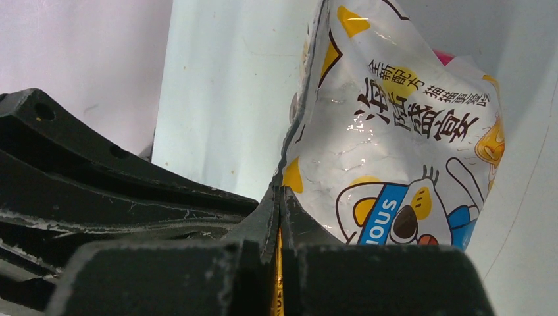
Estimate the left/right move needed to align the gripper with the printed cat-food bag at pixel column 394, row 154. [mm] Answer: Roughly 68 millimetres to the right.
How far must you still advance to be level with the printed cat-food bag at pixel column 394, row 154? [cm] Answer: I'd say 2.9 centimetres.
